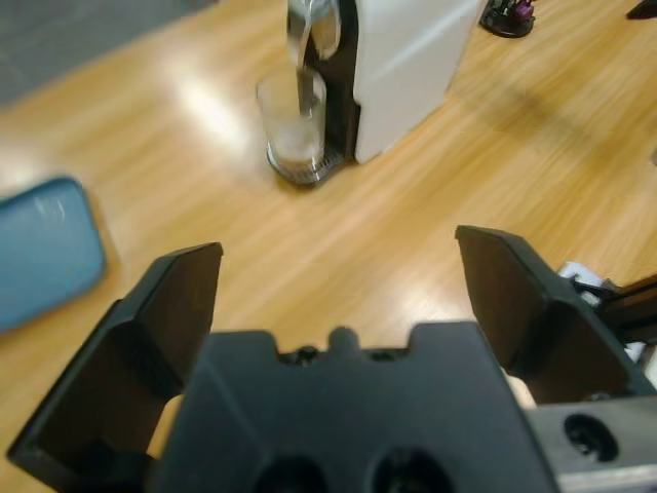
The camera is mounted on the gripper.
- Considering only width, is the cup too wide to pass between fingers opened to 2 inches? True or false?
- true
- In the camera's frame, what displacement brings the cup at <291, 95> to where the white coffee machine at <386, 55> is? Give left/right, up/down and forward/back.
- right: 3.9 inches, up: 0.4 inches, back: 2.0 inches
